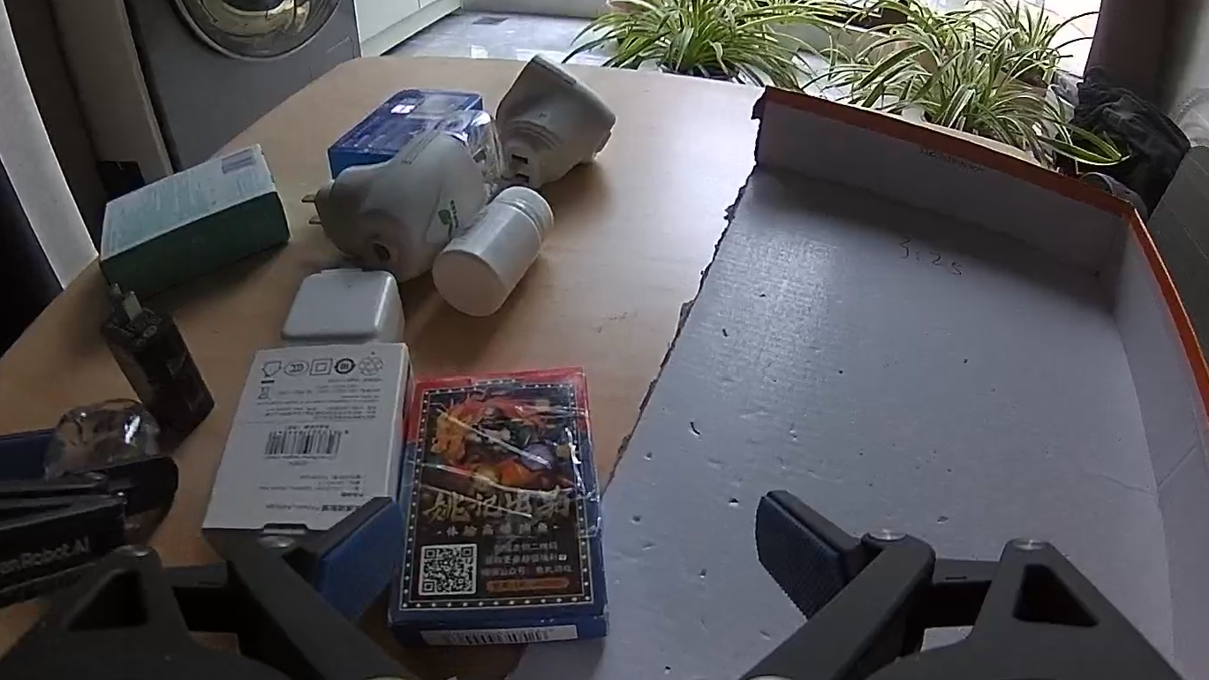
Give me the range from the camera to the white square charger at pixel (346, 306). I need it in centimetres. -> 23
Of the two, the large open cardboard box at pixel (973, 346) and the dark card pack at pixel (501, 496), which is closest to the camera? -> dark card pack
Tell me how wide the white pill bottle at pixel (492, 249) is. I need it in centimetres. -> 3
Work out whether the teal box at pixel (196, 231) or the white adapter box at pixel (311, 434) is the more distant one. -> teal box
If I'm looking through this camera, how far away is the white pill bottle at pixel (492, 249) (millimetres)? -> 255
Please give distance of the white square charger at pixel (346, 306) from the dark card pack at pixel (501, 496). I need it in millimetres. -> 105
